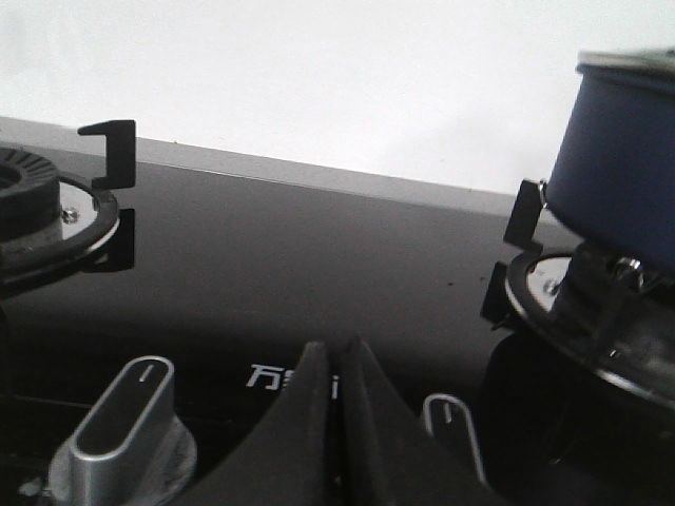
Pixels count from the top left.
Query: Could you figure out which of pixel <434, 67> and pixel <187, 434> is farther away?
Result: pixel <434, 67>
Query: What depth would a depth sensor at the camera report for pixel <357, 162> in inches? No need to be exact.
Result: 22 inches
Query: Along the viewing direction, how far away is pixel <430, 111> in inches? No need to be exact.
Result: 21 inches
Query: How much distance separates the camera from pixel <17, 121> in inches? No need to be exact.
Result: 21 inches
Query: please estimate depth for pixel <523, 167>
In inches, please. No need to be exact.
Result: 22 inches
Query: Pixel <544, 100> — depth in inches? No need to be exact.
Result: 21 inches
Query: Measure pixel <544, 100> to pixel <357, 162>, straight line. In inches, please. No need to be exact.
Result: 8 inches
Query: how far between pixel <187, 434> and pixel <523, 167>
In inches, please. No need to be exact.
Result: 19 inches
